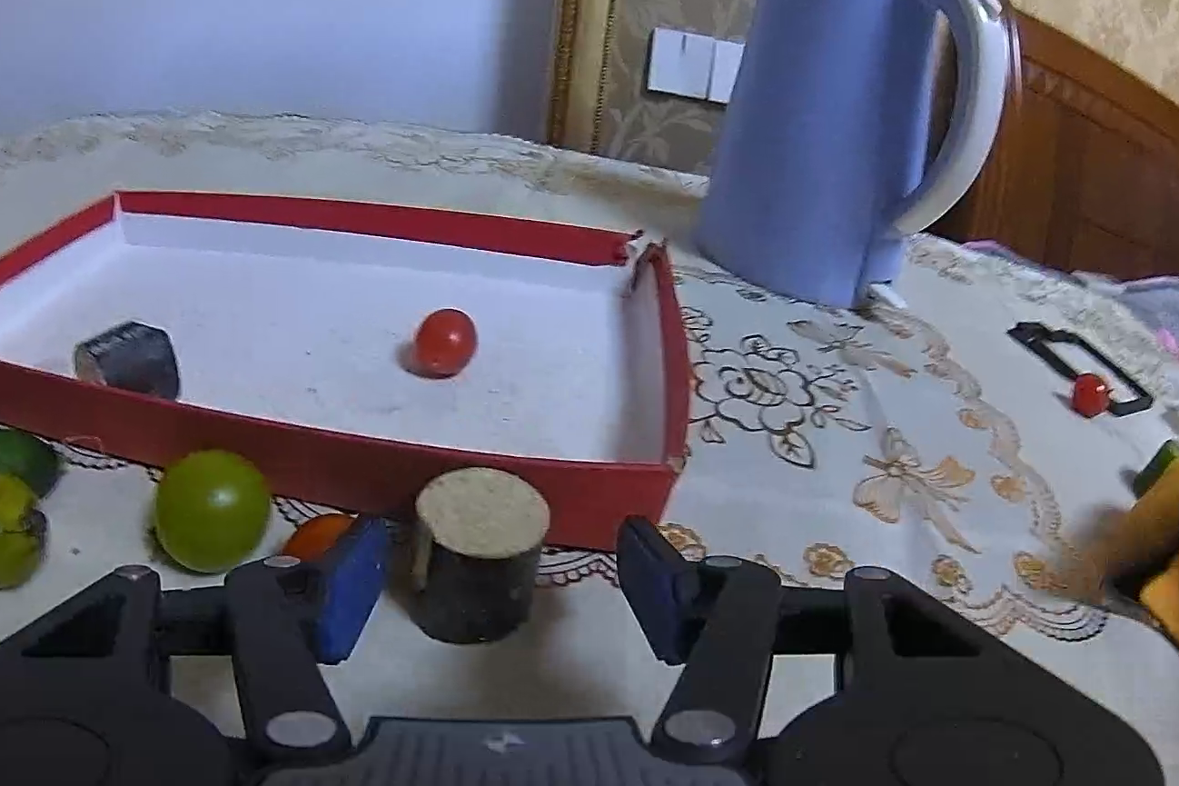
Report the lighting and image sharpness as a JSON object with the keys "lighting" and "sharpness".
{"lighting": "soft indoor light", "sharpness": "slightly soft, with main objects still clear"}
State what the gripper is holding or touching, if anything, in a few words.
Nothing clearly held; its jaws are open around a dark cylinder with a pale top
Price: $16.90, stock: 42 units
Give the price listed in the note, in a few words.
$16.90
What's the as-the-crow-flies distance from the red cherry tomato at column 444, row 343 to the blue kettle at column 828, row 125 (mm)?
270mm
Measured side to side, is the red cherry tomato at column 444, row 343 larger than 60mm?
no
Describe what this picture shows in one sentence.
A black two-fingered gripper reaches over a table with a patterned cream cloth, where a shallow red and white box, small tomatoes, dark-sided cylindrical pieces and a blue jug with a pale handle are set out.
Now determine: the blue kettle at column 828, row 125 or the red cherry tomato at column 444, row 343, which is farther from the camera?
the blue kettle
